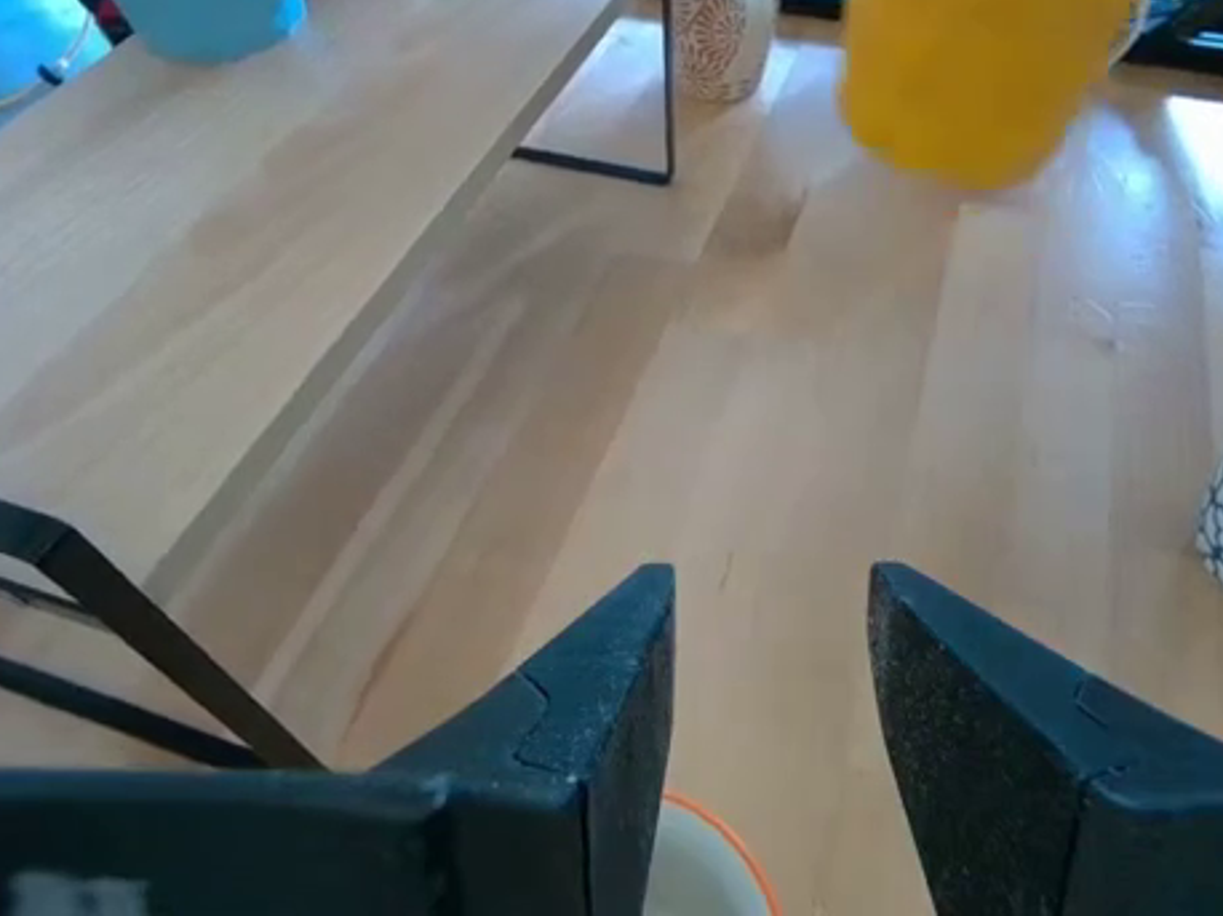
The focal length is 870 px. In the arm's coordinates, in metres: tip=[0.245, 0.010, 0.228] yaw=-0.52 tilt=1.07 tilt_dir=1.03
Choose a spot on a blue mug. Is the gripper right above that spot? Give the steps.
Blue mug: pixel (214, 6)
Spot straight below the gripper: (718, 893)
Gap right in the picture: about -0.204 m
Gap up in the picture: about 0.311 m
Picture right, in the arm's axes = (cos(yaw), sin(yaw)) = (cos(-0.52), sin(-0.52)) = (0.868, -0.497)
Picture up, in the arm's axes = (-sin(yaw), cos(yaw)) = (0.497, 0.868)
Move = gap right * picture right + gap up * picture up = -0.204 * (0.868, -0.497) + 0.311 * (0.497, 0.868) = (-0.023, 0.371) m
Goal = tip + move = (0.245, 0.010) + (-0.023, 0.371) = (0.222, 0.381) m
Distance to move = sqrt((-0.023)^2 + 0.371^2) = 0.372 m
Lined up (within 0.02 m)? 0.372 >= 0.02, so no
